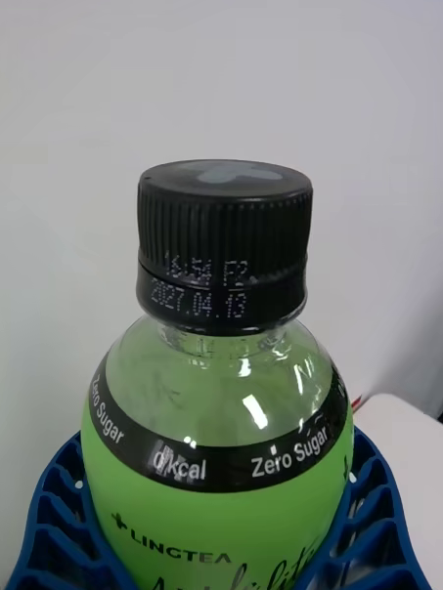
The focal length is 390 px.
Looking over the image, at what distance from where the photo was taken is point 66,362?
0.238m

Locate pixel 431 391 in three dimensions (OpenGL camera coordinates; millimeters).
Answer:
(443, -203, -810)

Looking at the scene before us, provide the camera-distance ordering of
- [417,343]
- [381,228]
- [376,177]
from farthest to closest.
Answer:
[417,343], [381,228], [376,177]

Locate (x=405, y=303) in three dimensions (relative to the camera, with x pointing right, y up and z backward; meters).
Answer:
(0.260, -0.012, -0.544)

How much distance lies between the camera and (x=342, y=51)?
286 millimetres

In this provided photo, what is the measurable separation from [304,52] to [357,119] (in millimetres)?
86

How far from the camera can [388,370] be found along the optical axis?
2.060 ft

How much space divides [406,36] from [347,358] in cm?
35.8

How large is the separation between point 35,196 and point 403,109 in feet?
1.104

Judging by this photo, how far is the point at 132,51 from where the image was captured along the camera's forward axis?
0.198 metres

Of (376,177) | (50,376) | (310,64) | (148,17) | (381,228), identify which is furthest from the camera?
(381,228)

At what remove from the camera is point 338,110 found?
1.011ft

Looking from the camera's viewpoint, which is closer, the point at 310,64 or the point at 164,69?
the point at 164,69

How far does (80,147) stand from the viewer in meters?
0.196

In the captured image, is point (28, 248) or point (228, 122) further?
point (228, 122)

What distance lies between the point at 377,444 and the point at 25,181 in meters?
0.620

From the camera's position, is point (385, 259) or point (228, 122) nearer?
point (228, 122)

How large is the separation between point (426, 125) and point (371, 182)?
92 mm

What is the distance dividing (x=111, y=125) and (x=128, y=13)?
0.056 meters

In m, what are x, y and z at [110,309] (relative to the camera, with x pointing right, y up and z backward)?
(-0.070, -0.009, -0.242)

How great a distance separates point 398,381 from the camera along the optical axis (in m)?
0.675

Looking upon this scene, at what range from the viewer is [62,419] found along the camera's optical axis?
25.4cm

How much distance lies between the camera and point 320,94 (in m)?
0.289
